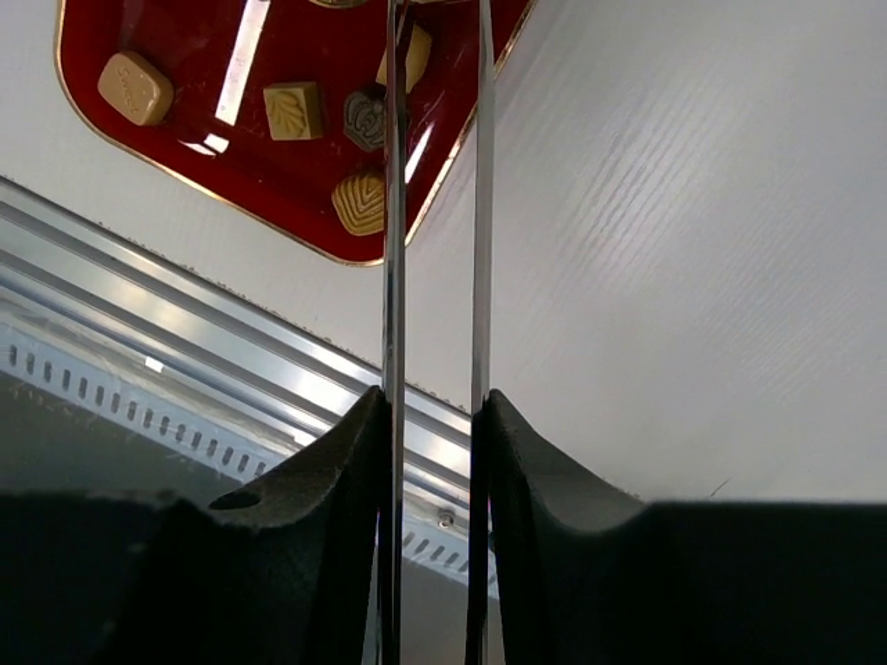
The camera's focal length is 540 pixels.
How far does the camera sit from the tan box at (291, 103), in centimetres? 22.4
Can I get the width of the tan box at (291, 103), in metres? 0.023
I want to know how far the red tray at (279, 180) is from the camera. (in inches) 10.1
